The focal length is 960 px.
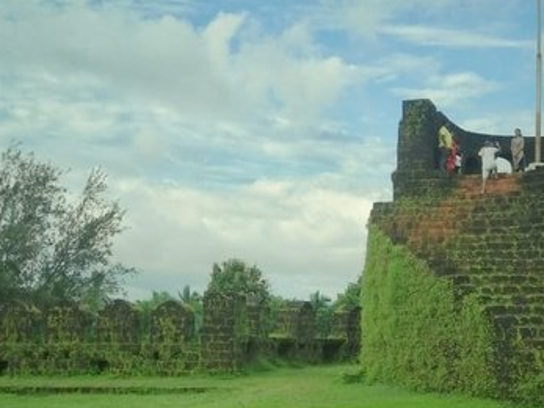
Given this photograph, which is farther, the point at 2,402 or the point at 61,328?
the point at 61,328

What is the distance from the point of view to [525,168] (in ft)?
61.2

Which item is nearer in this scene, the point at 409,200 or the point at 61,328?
the point at 409,200

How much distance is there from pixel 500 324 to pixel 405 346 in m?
2.45

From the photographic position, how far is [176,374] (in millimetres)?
20572

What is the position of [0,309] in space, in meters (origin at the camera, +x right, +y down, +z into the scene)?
(-6.06, 2.37, 21.57)

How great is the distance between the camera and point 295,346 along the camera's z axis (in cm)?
2447

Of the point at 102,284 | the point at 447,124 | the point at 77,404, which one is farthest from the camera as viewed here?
the point at 102,284

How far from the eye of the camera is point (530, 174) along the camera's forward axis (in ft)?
56.3

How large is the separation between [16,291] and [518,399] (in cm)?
2311

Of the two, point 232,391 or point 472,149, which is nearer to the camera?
point 232,391

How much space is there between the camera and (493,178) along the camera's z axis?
1745 centimetres

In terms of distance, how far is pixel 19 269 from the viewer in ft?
108

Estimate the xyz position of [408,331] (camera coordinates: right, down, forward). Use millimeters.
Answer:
(2211, 2071, 15434)

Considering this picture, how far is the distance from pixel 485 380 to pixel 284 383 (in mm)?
5249

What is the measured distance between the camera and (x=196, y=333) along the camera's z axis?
21.0m

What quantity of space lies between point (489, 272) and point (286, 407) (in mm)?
3999

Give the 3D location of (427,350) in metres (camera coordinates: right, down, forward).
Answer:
(2.42, 2.29, 14.83)

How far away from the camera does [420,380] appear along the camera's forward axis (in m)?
14.9

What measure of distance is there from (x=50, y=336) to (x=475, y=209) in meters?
9.98

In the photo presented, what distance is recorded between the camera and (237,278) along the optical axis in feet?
158

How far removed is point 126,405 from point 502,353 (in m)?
5.97

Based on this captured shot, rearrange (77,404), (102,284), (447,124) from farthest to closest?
(102,284)
(447,124)
(77,404)
